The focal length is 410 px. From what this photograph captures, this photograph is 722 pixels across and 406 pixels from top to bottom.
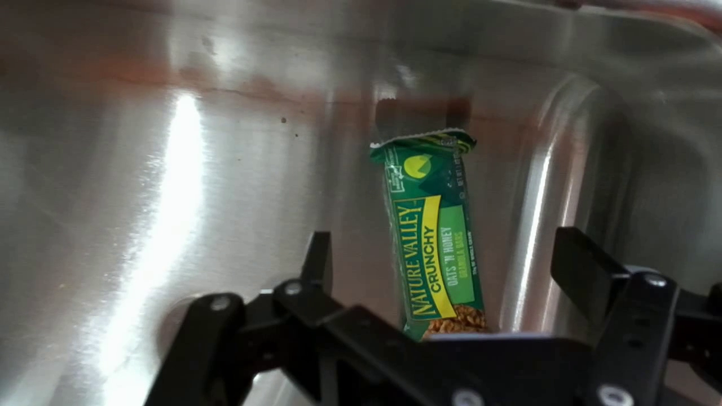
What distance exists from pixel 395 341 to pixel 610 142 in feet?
0.55

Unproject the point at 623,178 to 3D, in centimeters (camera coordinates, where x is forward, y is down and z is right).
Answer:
(19.3, -1.2, 12.1)

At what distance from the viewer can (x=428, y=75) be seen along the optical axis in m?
0.23

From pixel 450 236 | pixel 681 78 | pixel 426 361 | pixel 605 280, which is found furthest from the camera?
pixel 450 236

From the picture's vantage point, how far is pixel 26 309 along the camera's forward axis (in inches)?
10.04

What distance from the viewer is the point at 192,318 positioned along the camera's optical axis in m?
0.10

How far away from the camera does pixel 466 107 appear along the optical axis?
231 mm

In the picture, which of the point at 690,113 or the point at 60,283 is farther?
the point at 60,283

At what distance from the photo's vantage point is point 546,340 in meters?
0.10

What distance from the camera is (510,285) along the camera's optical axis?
237mm

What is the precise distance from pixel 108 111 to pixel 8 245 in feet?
0.34

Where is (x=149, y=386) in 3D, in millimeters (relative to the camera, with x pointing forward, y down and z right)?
(260, 114, -134)

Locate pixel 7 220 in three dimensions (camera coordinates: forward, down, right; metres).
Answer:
(0.248, 0.010, -0.213)

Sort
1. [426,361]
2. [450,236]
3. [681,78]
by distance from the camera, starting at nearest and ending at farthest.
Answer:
1. [426,361]
2. [681,78]
3. [450,236]

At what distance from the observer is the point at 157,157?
0.789ft

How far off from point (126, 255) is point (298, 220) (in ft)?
0.35

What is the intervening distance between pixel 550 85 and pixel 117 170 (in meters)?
0.25

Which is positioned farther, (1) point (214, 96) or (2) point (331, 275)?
(1) point (214, 96)

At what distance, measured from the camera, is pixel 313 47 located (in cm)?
22.7

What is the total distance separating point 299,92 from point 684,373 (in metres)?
0.22

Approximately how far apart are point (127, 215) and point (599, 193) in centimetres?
26.0

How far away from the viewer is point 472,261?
229mm

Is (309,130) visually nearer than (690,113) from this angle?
No
